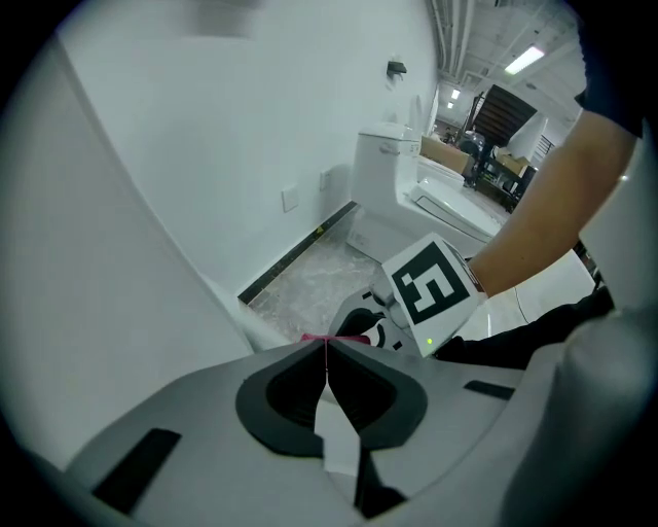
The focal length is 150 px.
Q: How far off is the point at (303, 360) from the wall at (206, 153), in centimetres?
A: about 43.1 centimetres
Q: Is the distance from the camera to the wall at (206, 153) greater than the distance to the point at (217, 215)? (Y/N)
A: N
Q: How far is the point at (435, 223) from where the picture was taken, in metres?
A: about 0.508 metres
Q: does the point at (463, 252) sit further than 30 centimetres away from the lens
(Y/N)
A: Y
